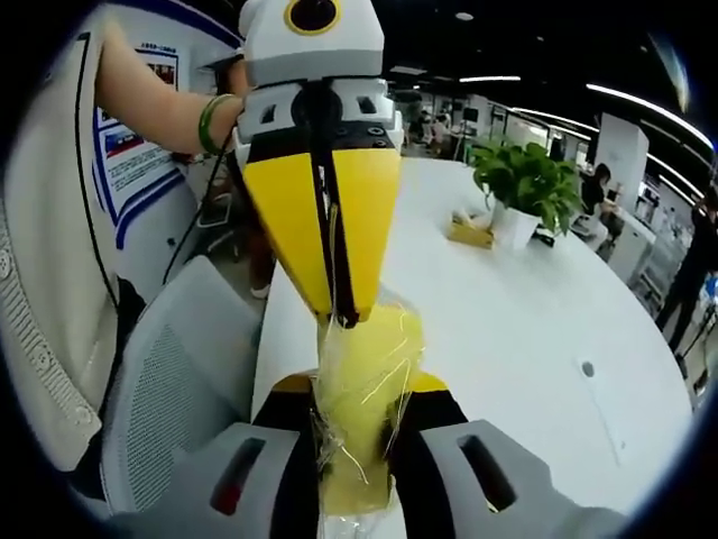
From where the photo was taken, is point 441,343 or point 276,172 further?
point 441,343

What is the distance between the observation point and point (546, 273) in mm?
521

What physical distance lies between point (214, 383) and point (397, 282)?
387 mm

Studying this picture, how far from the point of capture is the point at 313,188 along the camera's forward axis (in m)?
0.093

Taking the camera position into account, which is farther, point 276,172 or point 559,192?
point 559,192

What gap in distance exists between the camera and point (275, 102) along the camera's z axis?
0.328ft

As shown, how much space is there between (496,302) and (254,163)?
1.631 feet

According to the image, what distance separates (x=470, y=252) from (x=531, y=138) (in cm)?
595.9

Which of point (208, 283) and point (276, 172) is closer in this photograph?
point (276, 172)

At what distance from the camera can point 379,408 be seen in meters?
0.076

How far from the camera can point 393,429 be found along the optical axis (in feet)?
0.242

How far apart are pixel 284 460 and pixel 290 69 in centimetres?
17.4

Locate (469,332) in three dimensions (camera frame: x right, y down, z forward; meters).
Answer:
(0.193, 0.120, 0.379)

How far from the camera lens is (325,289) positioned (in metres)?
0.089

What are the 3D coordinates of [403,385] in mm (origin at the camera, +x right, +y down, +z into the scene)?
(16, 45, 79)

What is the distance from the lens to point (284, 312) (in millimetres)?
412

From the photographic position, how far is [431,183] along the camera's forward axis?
1.083 meters

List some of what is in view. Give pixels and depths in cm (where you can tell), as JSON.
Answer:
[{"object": "yellow silicone block", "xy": [365, 382], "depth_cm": 7.8}, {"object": "green wristband", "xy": [208, 121]}, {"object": "grey mesh chair", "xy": [167, 382]}, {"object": "potted plant", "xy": [523, 185], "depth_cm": 43.4}, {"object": "white table", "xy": [527, 303], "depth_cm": 43.1}]
